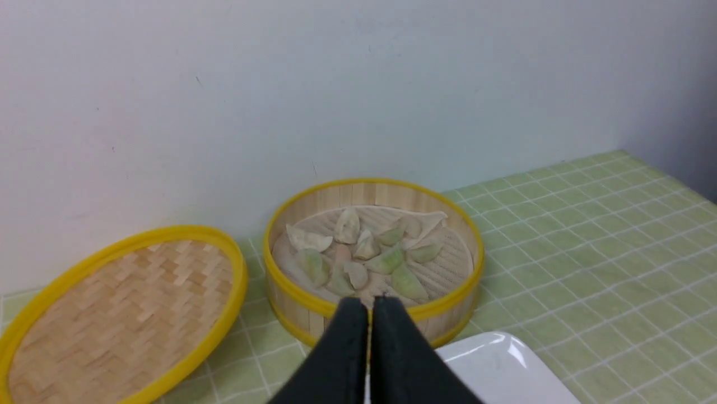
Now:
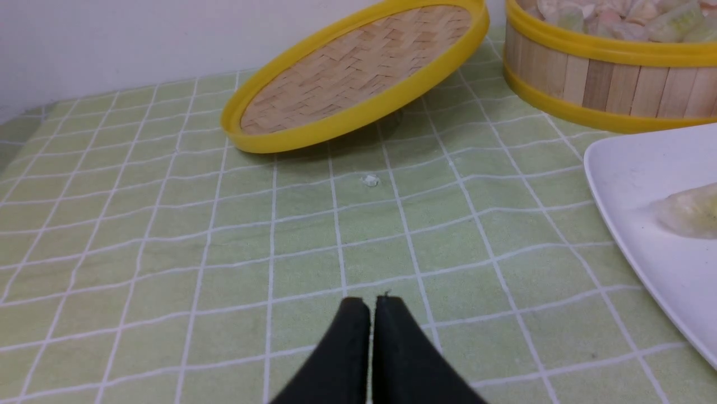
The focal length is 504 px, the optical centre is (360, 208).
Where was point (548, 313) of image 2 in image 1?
out of view
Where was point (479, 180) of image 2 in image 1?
out of view
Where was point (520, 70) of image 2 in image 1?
[277, 305]
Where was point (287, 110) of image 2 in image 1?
[60, 359]
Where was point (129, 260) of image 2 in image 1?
out of view
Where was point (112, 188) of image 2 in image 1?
out of view
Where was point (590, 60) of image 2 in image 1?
[324, 317]
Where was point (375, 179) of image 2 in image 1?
out of view
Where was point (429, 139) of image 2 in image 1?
[203, 382]
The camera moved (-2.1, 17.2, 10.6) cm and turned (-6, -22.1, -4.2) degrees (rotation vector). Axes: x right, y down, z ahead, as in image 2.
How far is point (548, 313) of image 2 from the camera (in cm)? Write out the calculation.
Match in image 1: out of view, so can't triangulate
Depth by eye ~ 28.1 cm
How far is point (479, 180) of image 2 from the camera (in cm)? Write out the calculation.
Match in image 1: out of view, so can't triangulate
Depth by eye ~ 37.8 cm
